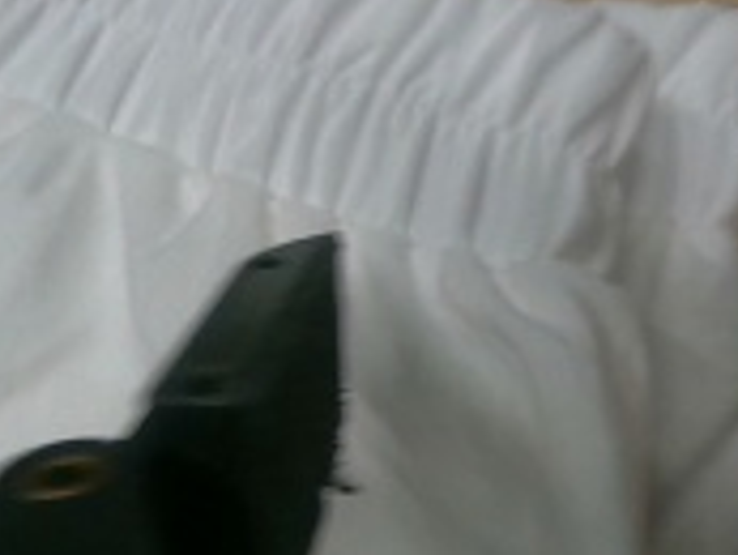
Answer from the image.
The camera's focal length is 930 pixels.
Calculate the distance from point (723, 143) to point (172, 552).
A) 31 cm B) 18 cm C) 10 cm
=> C)
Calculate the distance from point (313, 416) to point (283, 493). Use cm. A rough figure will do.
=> 1 cm
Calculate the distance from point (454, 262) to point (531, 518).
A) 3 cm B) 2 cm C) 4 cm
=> C)
